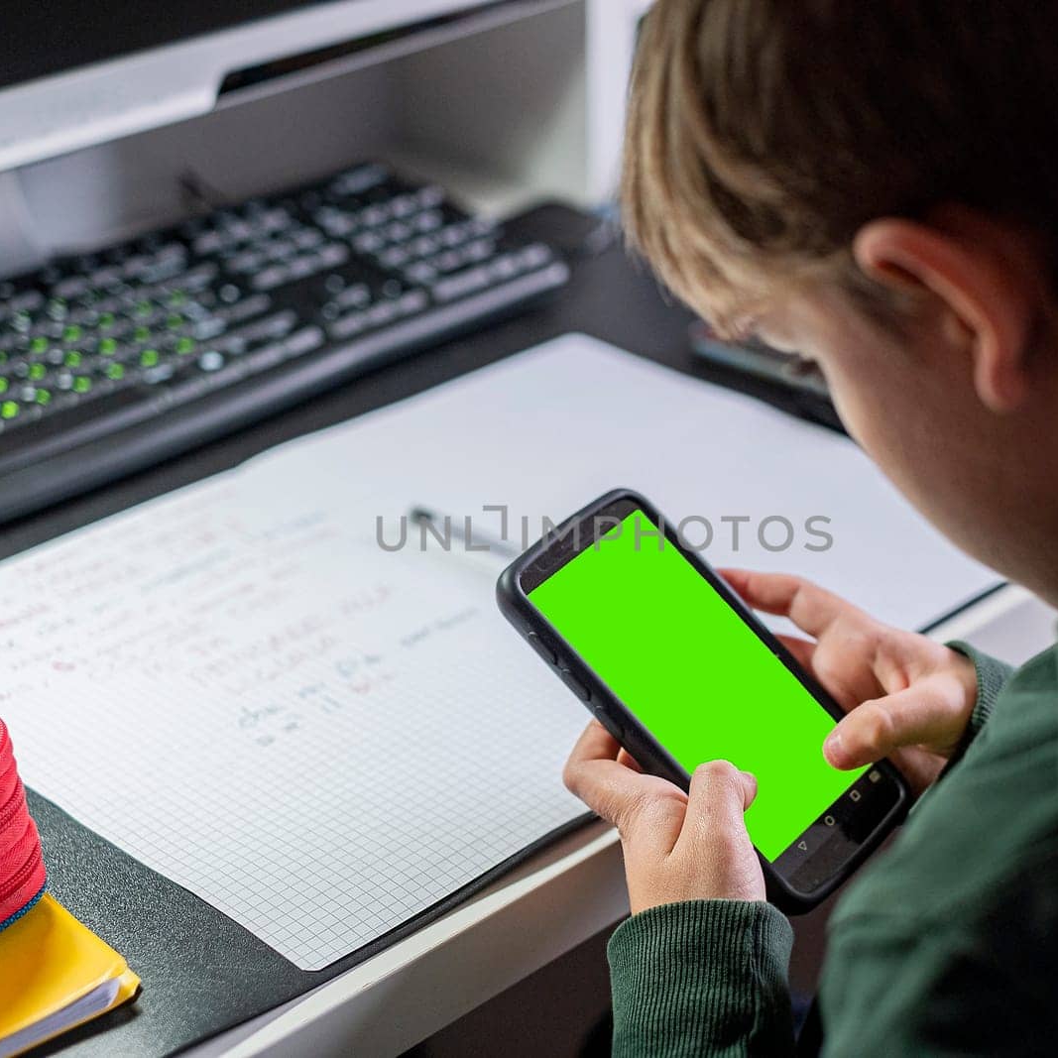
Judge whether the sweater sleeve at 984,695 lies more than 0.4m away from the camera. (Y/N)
Y

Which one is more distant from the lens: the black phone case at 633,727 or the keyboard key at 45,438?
The keyboard key

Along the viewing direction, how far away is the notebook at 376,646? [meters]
0.834m

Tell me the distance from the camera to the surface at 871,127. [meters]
0.628m

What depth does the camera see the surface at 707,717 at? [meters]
0.792m

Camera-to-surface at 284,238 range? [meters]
1.071m

